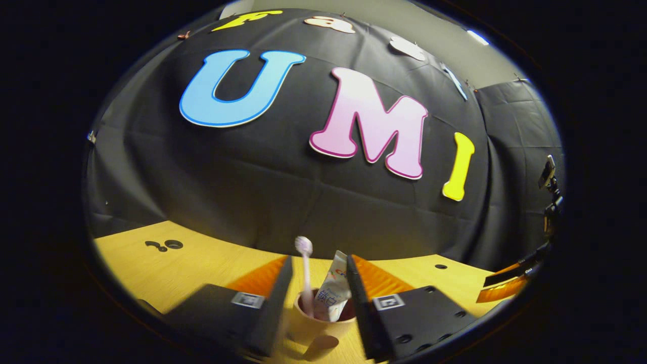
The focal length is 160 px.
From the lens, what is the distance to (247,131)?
1.042ft

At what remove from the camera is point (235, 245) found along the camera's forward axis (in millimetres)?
354

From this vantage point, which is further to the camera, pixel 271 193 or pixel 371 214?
pixel 371 214

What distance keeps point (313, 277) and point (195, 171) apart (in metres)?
0.40

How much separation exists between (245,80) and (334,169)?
13.76 inches

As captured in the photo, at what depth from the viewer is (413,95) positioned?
40.3 cm

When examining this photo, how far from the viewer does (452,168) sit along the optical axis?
46.1 centimetres

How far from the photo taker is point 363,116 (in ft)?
1.22

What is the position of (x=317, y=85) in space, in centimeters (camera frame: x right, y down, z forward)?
(-1.3, -28.8, 33.6)

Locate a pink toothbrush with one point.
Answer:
(306, 268)

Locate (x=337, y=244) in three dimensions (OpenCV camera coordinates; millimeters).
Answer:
(40, 181, 406)

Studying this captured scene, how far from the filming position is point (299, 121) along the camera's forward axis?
340 mm

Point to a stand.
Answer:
[548,175]

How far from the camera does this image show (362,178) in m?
0.39

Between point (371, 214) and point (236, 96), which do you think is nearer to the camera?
point (236, 96)

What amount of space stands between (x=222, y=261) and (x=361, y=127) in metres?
0.48

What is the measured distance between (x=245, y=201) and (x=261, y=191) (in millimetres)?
49

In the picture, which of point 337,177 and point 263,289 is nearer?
point 263,289

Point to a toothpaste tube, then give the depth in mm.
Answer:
(334, 292), 115 mm

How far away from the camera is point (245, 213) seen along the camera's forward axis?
0.35m

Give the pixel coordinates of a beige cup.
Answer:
[313,328]
